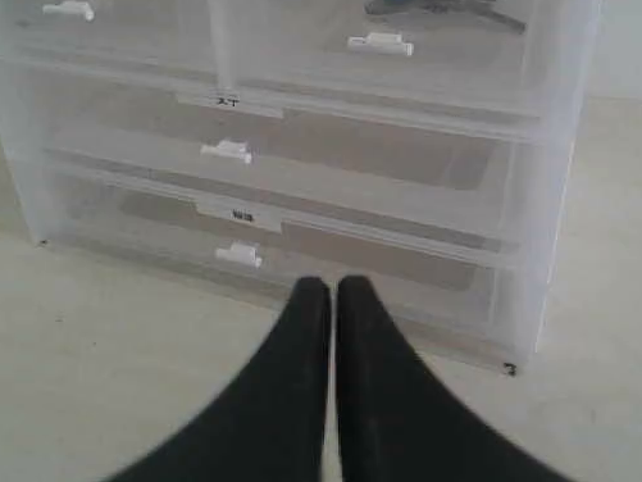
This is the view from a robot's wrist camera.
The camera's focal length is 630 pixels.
Question: Quick one: lateral offset from the jaws to the drawer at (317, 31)?
Answer: left 0.9 centimeters

Question: If the hand keeps moving straight where it points, how far until the fingertips are level with the drawer?
Answer: 21.1 centimeters

